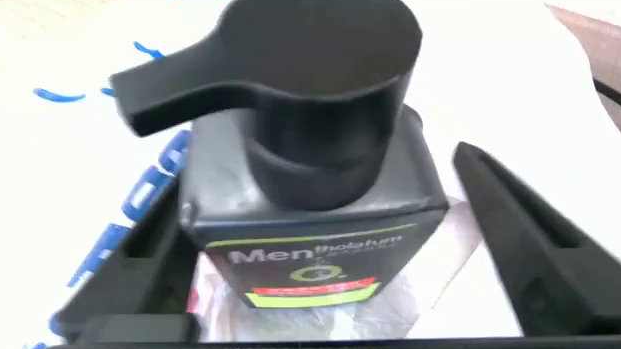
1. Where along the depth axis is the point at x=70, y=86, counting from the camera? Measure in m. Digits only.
0.206
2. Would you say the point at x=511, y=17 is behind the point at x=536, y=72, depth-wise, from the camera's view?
Yes.
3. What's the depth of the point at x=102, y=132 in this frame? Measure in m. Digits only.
0.189
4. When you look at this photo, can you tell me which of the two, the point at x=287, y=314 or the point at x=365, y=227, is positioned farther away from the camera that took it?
point at x=287, y=314
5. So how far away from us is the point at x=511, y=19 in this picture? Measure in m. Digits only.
0.224
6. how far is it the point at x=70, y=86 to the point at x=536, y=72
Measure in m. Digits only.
0.288
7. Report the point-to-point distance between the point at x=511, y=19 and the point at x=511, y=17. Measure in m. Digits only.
0.003
